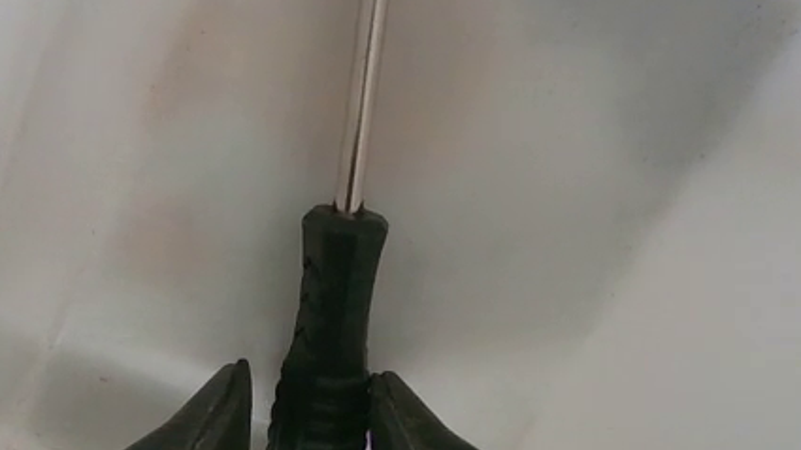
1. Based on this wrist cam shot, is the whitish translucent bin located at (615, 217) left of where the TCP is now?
no
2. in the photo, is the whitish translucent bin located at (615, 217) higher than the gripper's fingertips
yes
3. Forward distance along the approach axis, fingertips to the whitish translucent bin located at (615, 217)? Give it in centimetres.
2 cm
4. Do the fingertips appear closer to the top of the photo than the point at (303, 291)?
no
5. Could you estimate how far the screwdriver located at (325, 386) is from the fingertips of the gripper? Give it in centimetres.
1 cm
